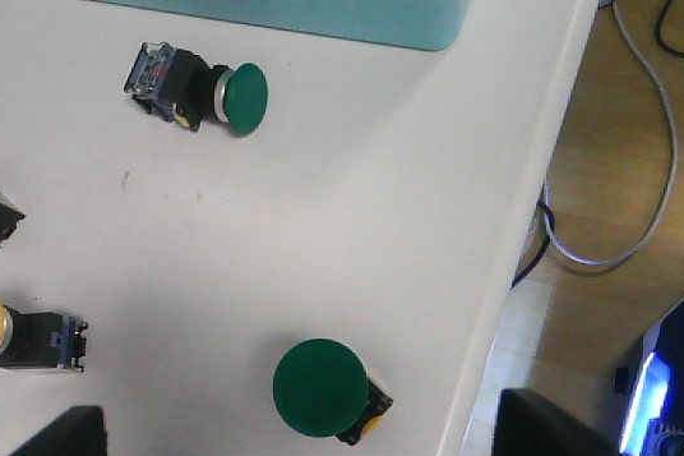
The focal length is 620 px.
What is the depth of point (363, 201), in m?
0.338
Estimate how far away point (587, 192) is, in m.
1.085
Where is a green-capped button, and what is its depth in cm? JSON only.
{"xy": [320, 380], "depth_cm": 24.3}
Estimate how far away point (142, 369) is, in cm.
34.8
